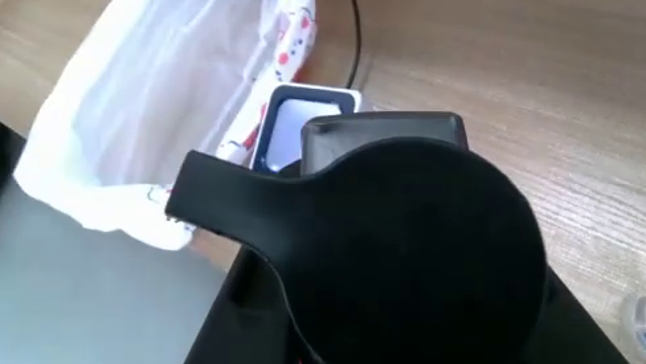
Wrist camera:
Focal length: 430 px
Taking depth into account, the spot at pixel 571,27 and the spot at pixel 485,101 are ten centimetres apart.
Relative to the camera, the spot at pixel 580,233 sits at a depth of thirty-three centimetres.
Along the camera's viewing axis, the spot at pixel 547,140 is thirty-six centimetres out.
The depth at the spot at pixel 571,27 is thirty-nine centimetres.
Ranking the spot at pixel 167,339 and the spot at pixel 375,95 by depth, the farther comes out as the spot at pixel 167,339.
The z-distance from the camera to the spot at pixel 485,101 is forty centimetres.
The vector from the spot at pixel 547,140 to the spot at pixel 461,19 has a length of sixteen centimetres.
From the lens, the spot at pixel 461,19 is about forty-three centimetres away.
